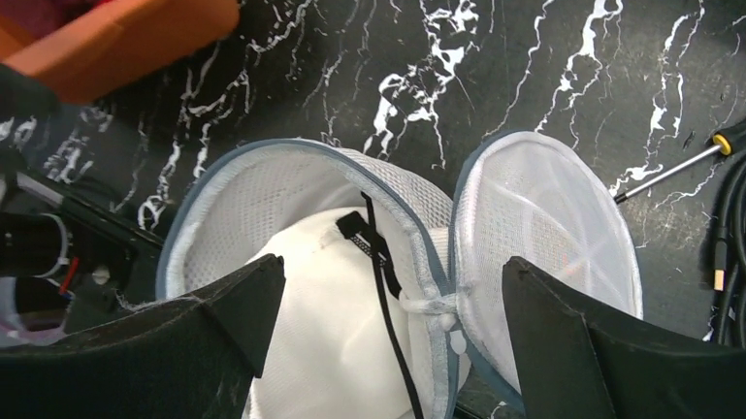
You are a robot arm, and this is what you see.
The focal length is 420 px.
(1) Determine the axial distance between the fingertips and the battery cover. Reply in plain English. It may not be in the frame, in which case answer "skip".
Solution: skip
